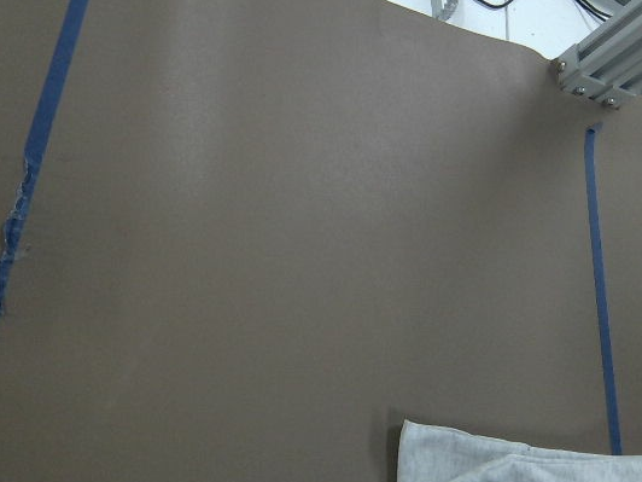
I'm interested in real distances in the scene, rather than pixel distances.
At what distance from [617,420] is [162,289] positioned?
323 millimetres

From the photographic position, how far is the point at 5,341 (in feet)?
0.903

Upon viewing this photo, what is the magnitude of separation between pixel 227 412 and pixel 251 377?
23mm

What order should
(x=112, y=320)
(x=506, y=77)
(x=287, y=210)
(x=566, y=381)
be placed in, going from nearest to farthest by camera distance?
(x=112, y=320) → (x=287, y=210) → (x=566, y=381) → (x=506, y=77)

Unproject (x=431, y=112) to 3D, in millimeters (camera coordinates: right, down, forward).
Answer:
(82, -95, 421)

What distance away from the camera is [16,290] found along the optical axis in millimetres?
284

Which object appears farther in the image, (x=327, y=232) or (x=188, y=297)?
(x=327, y=232)

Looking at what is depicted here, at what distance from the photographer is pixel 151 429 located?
286mm

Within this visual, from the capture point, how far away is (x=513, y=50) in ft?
1.549

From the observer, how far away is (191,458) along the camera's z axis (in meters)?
0.288

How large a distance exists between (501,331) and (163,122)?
25.8cm

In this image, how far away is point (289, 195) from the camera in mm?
357

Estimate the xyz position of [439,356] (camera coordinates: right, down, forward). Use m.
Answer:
(0.076, 0.074, 0.357)

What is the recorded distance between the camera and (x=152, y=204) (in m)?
0.324

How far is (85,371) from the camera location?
0.930ft

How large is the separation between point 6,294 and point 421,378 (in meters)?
0.238

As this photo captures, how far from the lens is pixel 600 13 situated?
0.715 m

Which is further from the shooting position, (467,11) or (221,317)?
(467,11)

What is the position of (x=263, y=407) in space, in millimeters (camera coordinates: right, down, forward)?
(-32, 92, 309)

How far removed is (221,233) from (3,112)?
0.443 feet

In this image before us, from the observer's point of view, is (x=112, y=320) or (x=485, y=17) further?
(x=485, y=17)

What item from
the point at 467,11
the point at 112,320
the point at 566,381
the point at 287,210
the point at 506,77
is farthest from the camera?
the point at 467,11

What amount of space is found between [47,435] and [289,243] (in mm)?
164
